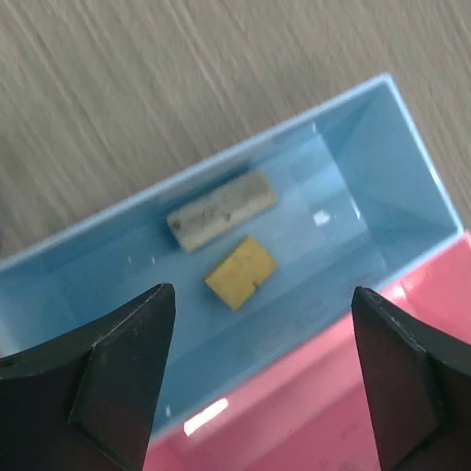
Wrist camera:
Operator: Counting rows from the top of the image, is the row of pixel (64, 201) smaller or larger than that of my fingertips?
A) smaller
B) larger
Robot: A)
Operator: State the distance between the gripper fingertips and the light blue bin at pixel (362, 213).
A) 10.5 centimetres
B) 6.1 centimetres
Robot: A)
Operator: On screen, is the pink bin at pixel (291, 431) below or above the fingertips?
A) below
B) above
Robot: A)
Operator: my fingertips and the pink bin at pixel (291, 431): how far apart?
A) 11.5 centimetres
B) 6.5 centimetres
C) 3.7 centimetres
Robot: A)
